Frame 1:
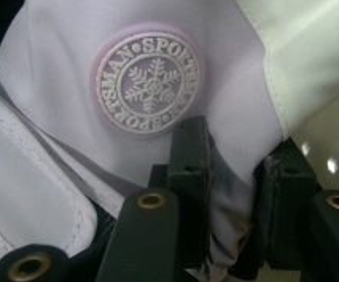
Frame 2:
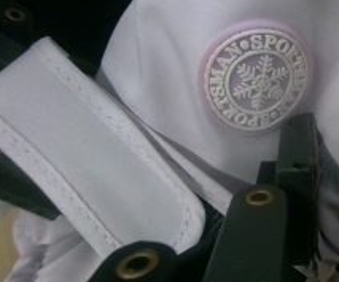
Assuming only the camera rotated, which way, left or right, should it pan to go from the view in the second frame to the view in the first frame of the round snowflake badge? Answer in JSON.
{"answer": "right"}
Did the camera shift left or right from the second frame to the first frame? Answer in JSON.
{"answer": "right"}
